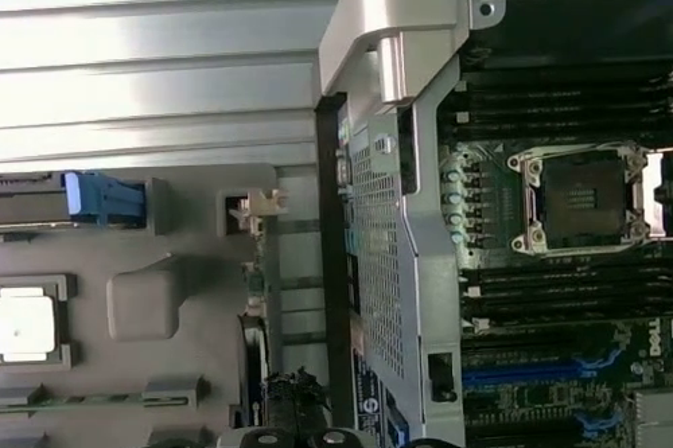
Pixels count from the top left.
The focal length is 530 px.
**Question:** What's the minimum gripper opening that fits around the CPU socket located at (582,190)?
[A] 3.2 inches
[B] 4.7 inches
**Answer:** A

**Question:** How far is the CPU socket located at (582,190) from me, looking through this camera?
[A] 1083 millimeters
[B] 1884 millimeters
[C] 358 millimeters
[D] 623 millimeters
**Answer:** C

